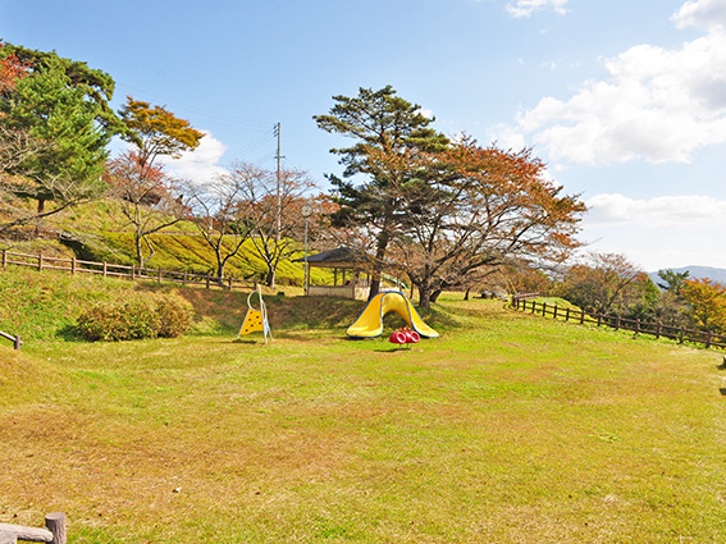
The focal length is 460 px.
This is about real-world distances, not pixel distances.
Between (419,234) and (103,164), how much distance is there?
18599mm

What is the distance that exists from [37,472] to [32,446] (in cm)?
122

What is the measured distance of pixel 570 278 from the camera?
39.5m

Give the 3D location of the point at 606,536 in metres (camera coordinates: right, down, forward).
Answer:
(2.68, 2.93, 5.22)

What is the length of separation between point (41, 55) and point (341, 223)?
32629 millimetres

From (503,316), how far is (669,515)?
2352cm

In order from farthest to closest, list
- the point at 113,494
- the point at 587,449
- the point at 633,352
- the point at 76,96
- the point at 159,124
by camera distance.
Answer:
the point at 159,124, the point at 76,96, the point at 633,352, the point at 587,449, the point at 113,494

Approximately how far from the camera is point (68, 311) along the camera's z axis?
19.0 m

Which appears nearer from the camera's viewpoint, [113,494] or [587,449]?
[113,494]

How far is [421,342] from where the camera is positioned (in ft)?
69.3

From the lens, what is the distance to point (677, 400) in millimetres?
11462

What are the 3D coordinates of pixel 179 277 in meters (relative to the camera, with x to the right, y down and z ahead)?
(-12.72, 0.35, 31.51)

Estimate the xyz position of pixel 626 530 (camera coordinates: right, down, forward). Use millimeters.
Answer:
(2976, 2924, 5342)

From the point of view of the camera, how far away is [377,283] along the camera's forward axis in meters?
29.2

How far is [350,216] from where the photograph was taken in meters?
27.7

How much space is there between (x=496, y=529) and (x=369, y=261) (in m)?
22.1

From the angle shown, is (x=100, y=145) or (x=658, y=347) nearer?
(x=658, y=347)

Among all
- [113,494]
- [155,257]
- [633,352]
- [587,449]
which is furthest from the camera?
[155,257]

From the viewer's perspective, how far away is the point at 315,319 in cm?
2660

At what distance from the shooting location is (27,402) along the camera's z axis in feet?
31.5

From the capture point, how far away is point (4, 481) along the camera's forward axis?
239 inches

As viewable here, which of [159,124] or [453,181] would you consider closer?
[453,181]

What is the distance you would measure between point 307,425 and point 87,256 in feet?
83.5
